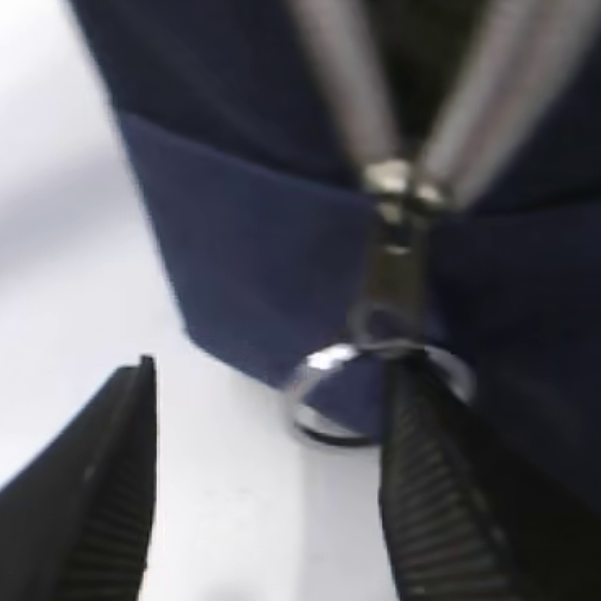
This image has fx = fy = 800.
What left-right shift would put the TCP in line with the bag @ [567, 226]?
Right: 36 millimeters.

